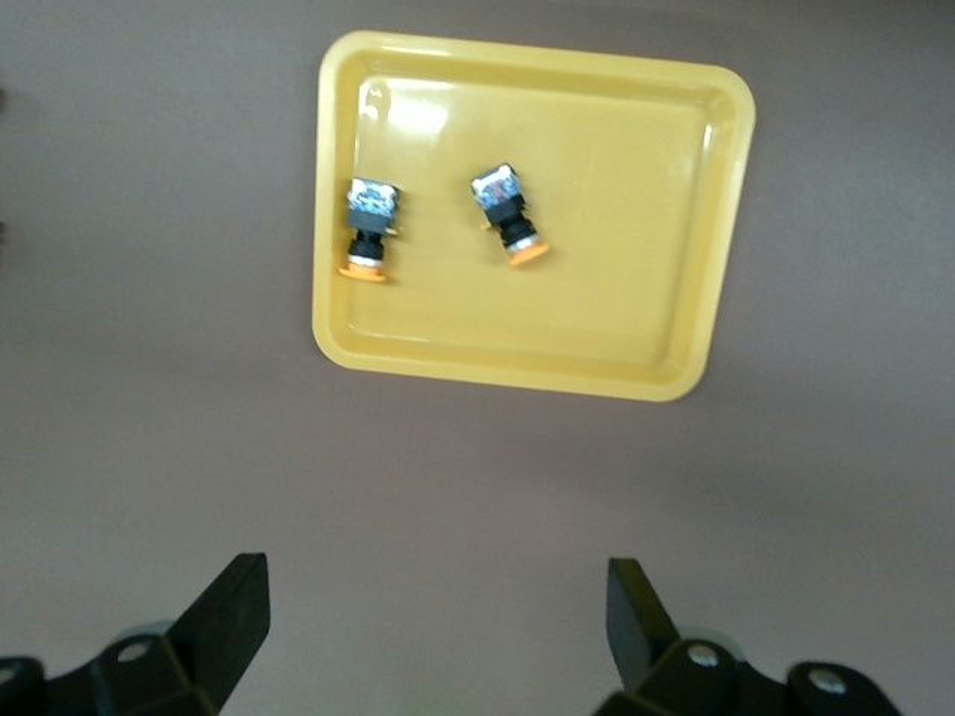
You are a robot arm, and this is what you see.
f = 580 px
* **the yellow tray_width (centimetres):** 34
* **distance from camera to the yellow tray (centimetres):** 47
